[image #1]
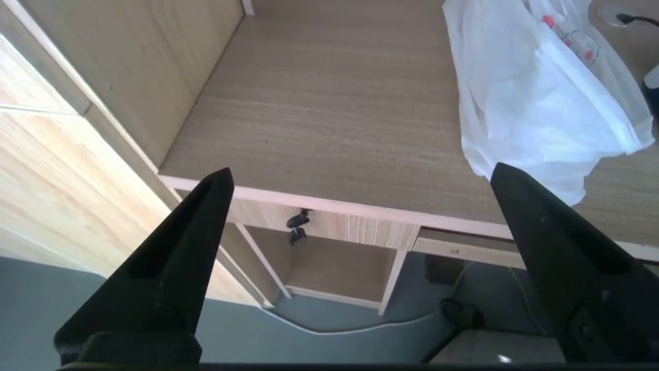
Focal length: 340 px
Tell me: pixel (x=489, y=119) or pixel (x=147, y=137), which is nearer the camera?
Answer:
Pixel (x=489, y=119).
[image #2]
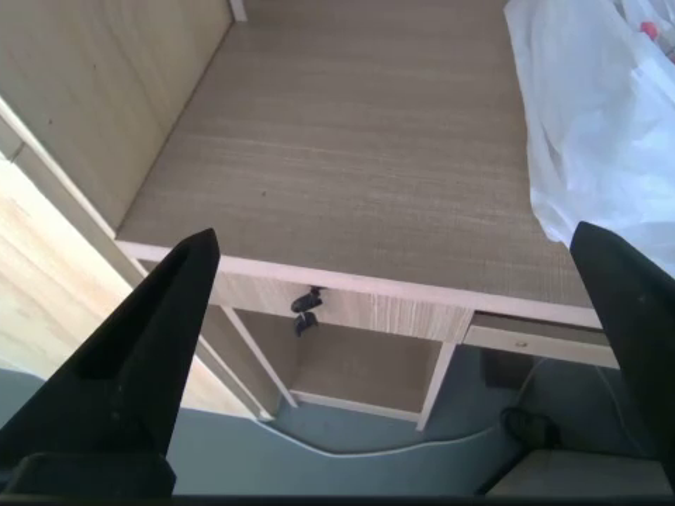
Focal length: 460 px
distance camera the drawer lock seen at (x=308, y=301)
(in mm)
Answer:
Roughly 416 mm.
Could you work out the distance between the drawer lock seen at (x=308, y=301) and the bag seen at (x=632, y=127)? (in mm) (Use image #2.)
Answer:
Roughly 280 mm.
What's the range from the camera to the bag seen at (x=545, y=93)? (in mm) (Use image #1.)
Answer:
That's 272 mm.
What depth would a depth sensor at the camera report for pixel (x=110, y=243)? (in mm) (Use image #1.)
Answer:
The depth is 640 mm.
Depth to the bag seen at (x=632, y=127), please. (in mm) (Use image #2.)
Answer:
Approximately 274 mm.
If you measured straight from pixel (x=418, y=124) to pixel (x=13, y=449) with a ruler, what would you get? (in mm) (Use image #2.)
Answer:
I get 437 mm.
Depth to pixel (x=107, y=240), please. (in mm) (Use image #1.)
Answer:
Close to 623 mm.
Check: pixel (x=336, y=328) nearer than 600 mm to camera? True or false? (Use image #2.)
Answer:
false
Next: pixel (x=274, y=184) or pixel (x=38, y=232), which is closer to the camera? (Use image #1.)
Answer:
The closer one is pixel (x=274, y=184).
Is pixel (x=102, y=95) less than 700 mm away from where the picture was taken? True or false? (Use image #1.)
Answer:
true
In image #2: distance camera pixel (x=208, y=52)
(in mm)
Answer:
Its depth is about 516 mm.
